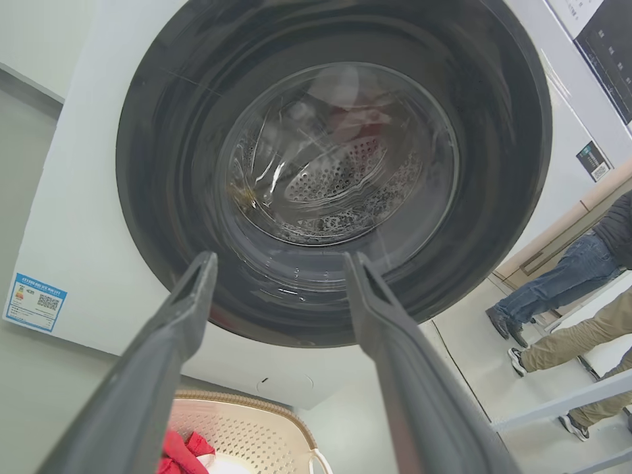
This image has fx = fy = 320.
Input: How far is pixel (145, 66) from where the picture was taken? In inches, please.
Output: The depth is 10.6 in.
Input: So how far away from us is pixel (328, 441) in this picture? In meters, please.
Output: Close to 0.714 m.
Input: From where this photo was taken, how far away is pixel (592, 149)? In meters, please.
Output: 0.401 m, roughly.
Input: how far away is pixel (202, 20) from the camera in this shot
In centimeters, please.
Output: It's roughly 25.6 cm from the lens.
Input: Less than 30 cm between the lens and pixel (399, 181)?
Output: nope
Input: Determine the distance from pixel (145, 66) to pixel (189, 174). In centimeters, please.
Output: That's roughly 11.3 cm.
